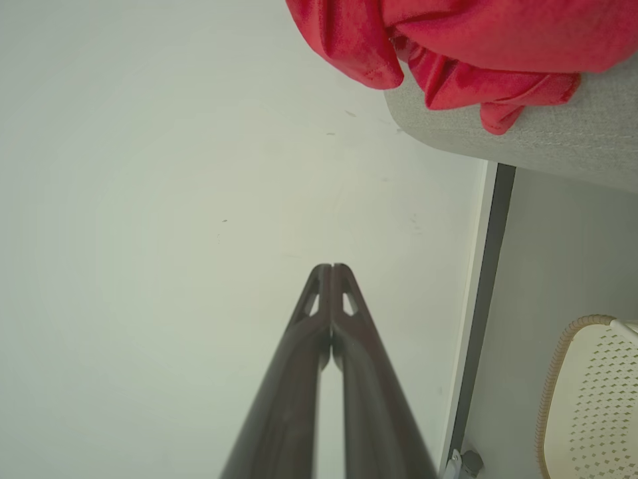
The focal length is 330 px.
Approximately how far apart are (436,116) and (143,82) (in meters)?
0.471

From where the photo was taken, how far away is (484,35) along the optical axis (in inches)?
4.94

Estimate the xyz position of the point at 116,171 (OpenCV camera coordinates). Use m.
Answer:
(-0.344, -0.114, 0.582)

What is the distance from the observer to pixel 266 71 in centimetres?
54.2

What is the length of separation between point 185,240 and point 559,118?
61.2 cm

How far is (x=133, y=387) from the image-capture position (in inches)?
29.53

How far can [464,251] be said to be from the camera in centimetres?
68.8

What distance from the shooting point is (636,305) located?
0.397m

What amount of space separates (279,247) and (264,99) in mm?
266

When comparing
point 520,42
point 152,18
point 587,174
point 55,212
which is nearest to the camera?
point 520,42

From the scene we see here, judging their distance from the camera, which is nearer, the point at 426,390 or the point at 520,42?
the point at 520,42

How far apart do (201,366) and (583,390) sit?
73.1 cm

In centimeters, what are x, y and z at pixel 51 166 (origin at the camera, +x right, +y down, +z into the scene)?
(-44.6, -12.1, 56.9)

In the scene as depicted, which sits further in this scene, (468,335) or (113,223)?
(468,335)

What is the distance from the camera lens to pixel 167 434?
81.5 centimetres

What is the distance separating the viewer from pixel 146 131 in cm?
56.2

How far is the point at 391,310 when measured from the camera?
2.402 ft

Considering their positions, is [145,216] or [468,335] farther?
[468,335]

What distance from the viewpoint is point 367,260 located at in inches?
26.77

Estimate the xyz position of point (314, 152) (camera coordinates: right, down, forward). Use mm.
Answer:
(-7, -154, 593)

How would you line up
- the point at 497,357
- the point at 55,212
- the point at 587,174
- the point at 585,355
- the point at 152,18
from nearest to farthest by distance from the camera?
the point at 587,174 → the point at 585,355 → the point at 152,18 → the point at 55,212 → the point at 497,357

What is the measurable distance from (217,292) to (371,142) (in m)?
0.428

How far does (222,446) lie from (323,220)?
0.685 meters
